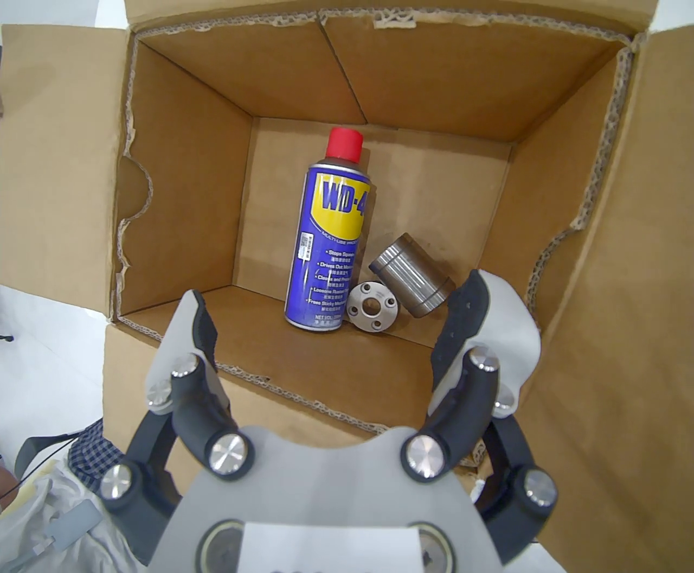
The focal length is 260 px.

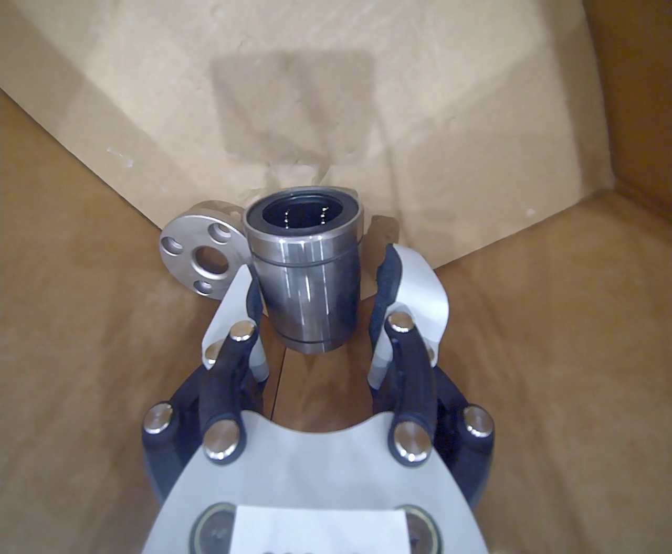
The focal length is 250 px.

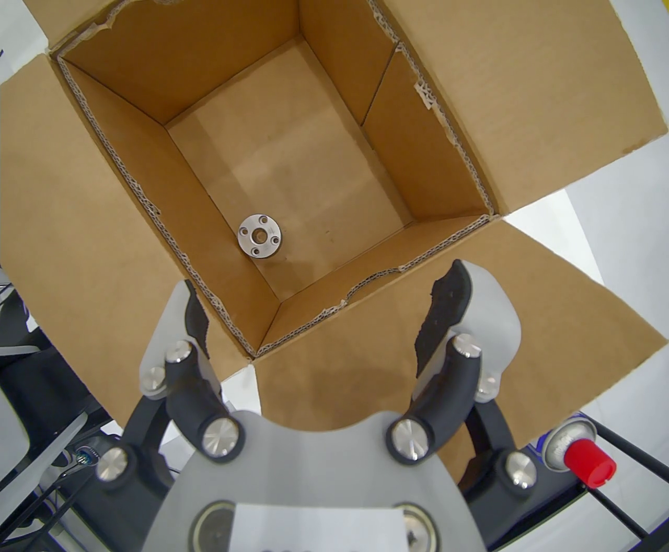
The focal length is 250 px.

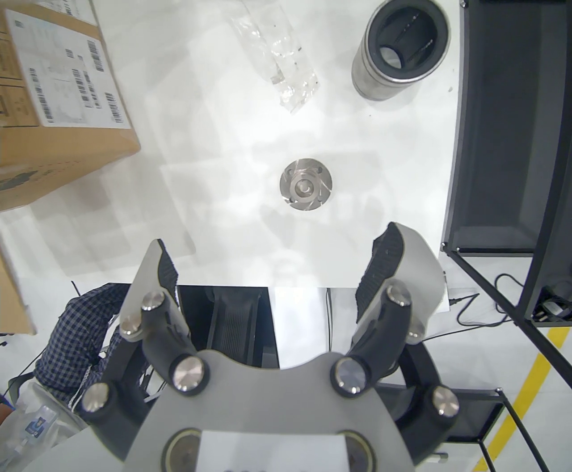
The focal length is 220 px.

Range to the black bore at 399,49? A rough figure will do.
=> Close to 17 cm.
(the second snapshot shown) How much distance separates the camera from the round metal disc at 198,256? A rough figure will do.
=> The depth is 13 cm.
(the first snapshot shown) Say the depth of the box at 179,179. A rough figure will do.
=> Depth: 24 cm.
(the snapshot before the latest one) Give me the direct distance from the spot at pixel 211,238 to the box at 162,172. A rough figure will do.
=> Just about 8 cm.
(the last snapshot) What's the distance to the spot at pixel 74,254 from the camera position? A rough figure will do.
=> Around 36 cm.
